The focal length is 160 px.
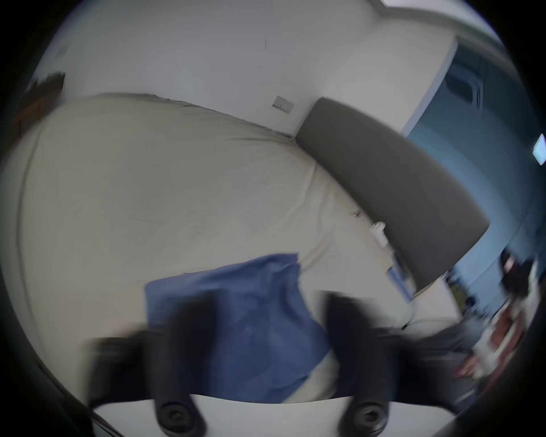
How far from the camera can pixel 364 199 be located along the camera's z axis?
806 mm

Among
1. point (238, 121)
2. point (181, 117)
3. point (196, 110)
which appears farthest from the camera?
point (238, 121)

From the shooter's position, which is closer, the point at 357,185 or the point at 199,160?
the point at 199,160

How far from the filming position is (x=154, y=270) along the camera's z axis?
0.19m

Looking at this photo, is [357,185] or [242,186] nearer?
[242,186]

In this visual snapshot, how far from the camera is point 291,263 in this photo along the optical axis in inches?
12.53

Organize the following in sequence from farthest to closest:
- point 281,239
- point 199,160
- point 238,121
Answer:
1. point 238,121
2. point 199,160
3. point 281,239

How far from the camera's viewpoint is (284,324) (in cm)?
20.9

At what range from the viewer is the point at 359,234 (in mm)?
596

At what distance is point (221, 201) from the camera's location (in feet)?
1.18

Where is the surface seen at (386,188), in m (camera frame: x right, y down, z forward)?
(0.583, -0.159, 0.694)

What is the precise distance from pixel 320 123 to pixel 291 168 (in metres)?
0.68

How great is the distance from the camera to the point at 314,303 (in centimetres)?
27.6

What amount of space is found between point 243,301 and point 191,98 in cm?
130.6

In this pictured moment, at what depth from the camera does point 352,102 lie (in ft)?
3.00

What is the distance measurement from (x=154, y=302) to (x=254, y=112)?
137.2 cm

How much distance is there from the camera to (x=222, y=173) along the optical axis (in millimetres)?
447

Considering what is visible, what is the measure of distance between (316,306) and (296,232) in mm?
191

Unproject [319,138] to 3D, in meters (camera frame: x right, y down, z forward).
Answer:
(0.356, -0.619, 1.112)

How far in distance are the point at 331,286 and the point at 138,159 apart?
0.57 meters

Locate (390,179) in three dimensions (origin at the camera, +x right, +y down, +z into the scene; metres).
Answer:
(0.601, -0.205, 0.672)

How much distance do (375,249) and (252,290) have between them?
1.902ft

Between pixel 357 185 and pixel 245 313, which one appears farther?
pixel 357 185
